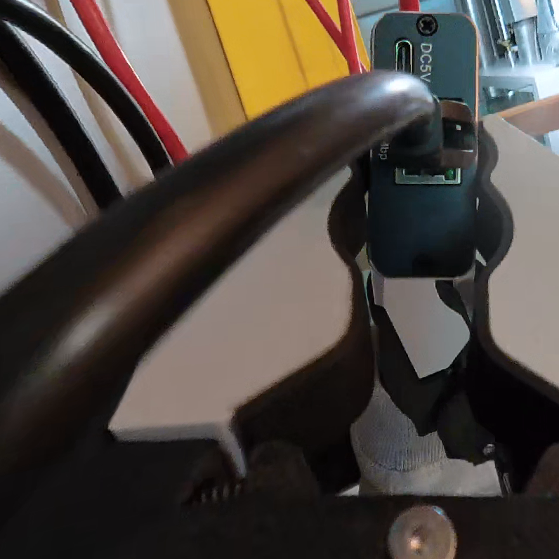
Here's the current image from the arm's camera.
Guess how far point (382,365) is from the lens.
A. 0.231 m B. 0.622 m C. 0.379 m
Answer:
A
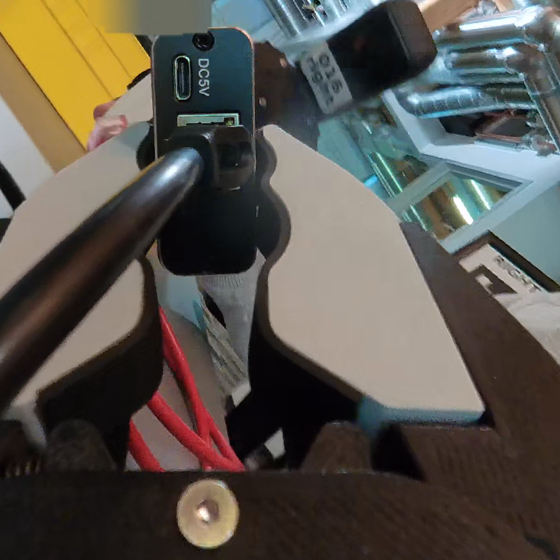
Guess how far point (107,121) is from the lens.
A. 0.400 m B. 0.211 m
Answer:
B
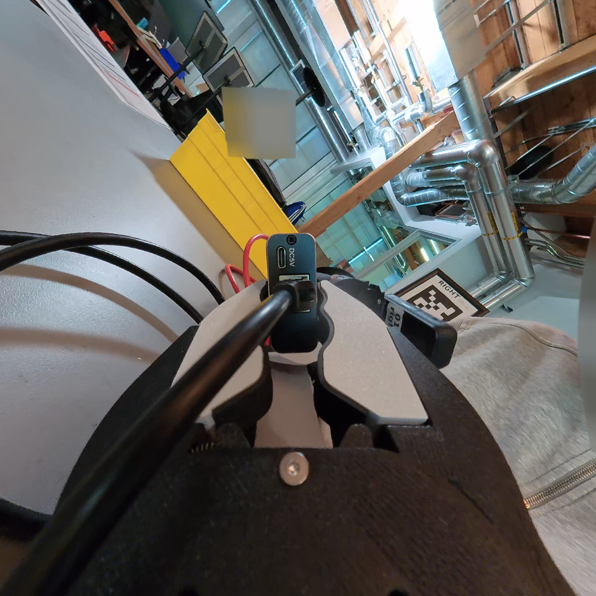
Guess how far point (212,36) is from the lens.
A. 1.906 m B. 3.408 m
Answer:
A
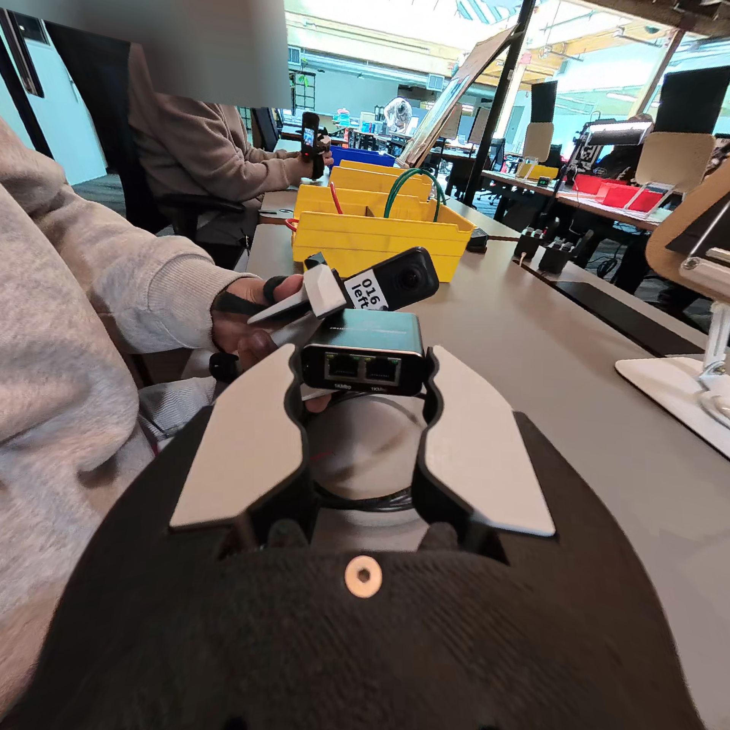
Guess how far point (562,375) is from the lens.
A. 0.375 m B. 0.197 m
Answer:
A
